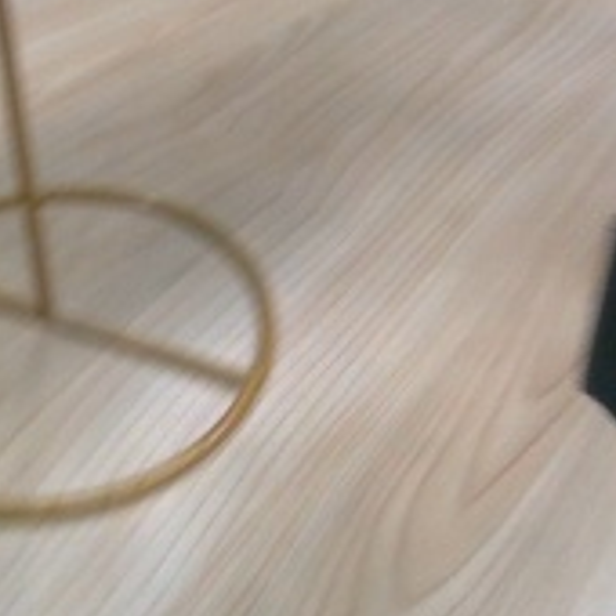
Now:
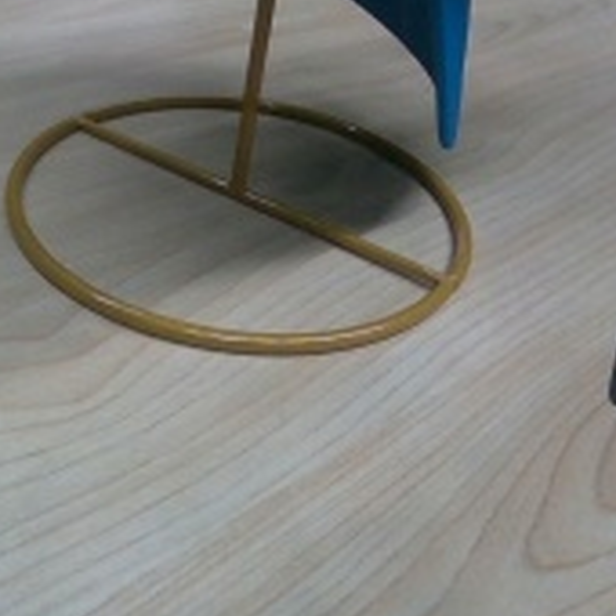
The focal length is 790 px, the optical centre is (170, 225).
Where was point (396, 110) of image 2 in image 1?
[197, 164]
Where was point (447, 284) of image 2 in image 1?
[256, 377]
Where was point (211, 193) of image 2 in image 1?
[18, 325]
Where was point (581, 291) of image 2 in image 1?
[377, 351]
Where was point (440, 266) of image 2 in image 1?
[246, 358]
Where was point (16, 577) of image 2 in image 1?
out of view
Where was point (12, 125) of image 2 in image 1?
out of view
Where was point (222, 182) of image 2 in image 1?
[29, 305]
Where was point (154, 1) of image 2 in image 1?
out of view
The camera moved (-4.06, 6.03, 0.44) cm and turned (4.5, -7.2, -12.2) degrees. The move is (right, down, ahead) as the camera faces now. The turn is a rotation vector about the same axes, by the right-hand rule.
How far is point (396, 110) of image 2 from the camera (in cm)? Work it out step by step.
Same point in image 1: (197, 164)
Lens distortion: small
Corrected for the turn = (197, 164) rotated by (-4.5, 7.2, 12.2) degrees = (302, 243)
Disparity in y = 243 − 110 = 133 px
Pixels from centre = 243 − 225 = 18 px
Depth = (focal length × move down − pixels from centre × move ahead) / disparity = (790 × 6.03 − 18 × 0.44) / 133 = (4763.7 − 7.92) / 133 = 4755.78 / 133 = 35.8 cm
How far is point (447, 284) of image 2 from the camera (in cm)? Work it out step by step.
Same point in image 1: (256, 377)
Lens distortion: small
Corrected for the turn = (256, 377) rotated by (-4.5, 7.2, 12.2) degrees = (318, 472)
Disparity in y = 472 − 284 = 188 px
Pixels from centre = 472 − 225 = 247 px
Depth = (focal length × move down − pixels from centre × move ahead) / disparity = (790 × 6.03 − 247 × 0.44) / 188 = (4763.7 − 108.68) / 188 = 4655.02 / 188 = 24.8 cm
